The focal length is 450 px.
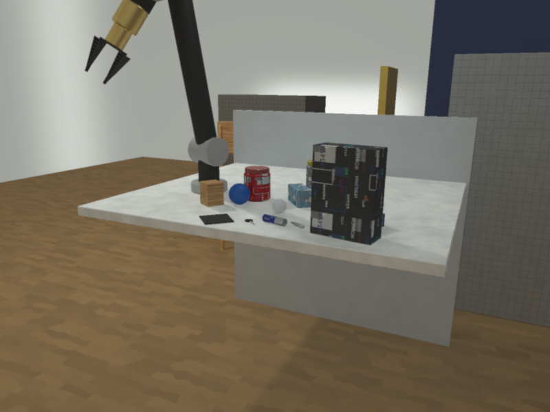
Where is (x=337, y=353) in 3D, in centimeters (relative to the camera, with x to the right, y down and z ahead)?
(26.4, 62.3, 188.4)

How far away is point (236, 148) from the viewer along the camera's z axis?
2174mm

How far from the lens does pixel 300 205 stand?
4.466ft

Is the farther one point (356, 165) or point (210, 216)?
point (210, 216)

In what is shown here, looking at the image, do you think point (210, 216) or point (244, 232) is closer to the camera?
point (244, 232)

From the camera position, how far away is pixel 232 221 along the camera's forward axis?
1205 millimetres

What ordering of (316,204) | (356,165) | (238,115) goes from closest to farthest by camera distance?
(356,165) < (316,204) < (238,115)

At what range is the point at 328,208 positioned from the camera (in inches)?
42.44

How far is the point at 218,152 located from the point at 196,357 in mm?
881

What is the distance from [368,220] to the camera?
1028 millimetres

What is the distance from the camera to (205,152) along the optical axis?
4.847 ft

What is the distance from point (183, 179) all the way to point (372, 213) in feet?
3.146

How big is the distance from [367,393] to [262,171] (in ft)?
2.985

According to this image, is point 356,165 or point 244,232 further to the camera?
point 244,232

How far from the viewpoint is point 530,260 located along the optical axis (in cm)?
208.6

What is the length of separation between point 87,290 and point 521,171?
2259 millimetres

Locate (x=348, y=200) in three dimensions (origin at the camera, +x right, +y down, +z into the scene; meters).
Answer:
(0.171, -0.012, 1.046)

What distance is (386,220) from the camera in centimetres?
124.1

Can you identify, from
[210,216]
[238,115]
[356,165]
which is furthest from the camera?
[238,115]

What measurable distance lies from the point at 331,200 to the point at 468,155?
93.5 centimetres

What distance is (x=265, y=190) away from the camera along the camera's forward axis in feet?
4.679

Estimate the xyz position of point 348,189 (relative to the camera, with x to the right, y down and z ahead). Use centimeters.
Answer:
(17.0, -3.9, 104.0)

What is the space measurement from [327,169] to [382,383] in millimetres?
1030
